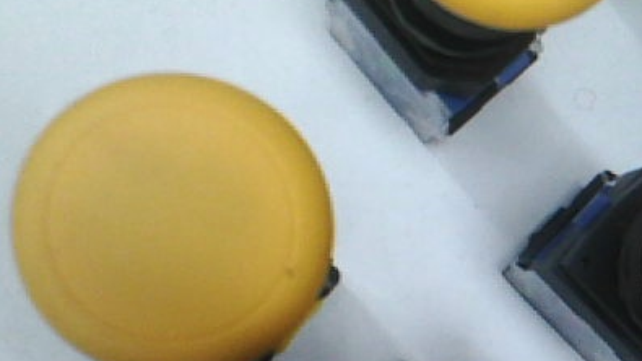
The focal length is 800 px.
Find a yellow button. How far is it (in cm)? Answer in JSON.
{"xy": [174, 212], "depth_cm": 9.8}
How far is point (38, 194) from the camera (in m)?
0.095
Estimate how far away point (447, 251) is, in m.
0.181
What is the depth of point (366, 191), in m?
0.178
